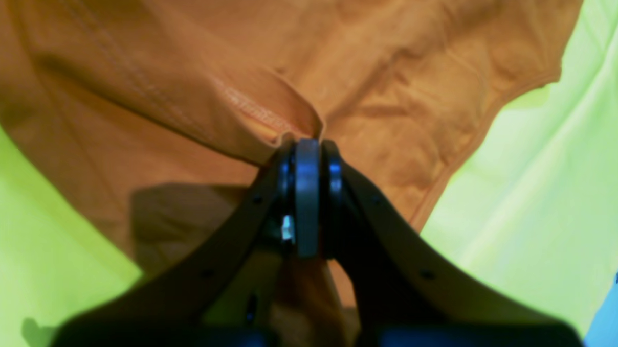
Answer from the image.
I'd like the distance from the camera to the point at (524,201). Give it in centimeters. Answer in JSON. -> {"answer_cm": 22.2}
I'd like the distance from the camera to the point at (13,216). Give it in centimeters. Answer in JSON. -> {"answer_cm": 10.4}
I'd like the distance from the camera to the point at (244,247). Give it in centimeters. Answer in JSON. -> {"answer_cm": 6.5}
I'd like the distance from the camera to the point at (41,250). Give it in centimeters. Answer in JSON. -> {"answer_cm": 10.9}
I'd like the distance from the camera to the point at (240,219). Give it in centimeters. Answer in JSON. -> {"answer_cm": 7.6}
